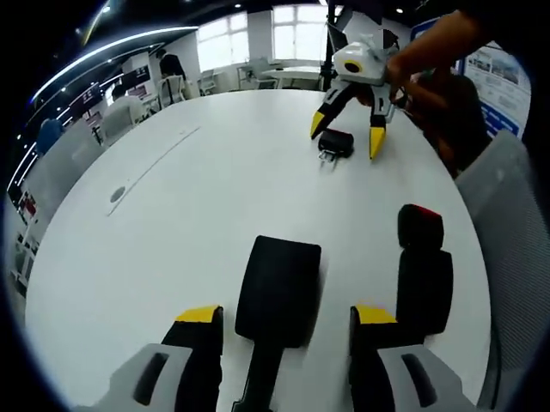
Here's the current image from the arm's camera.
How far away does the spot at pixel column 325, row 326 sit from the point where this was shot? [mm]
The depth is 117 mm.
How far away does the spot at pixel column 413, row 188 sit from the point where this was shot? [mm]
The depth is 209 mm.
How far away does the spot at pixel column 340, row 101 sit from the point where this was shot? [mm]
The depth is 247 mm.
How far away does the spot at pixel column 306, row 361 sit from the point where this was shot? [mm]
The depth is 100 mm.
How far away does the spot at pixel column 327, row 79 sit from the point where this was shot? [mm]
The depth is 683 mm.
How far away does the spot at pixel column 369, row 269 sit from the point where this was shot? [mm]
The depth is 143 mm.
